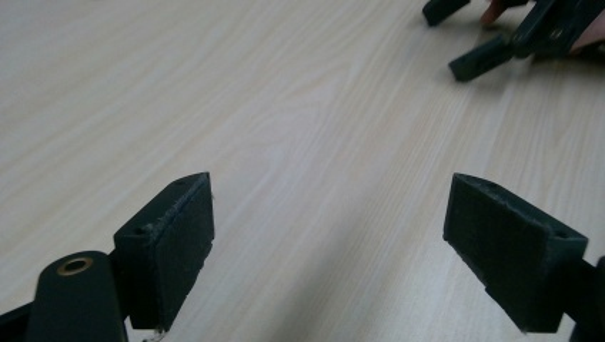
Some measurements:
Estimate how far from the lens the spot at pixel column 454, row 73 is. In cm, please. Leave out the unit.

25.5

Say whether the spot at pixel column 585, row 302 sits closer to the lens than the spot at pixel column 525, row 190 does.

Yes

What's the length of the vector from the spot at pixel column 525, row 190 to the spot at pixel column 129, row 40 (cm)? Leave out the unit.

34.0

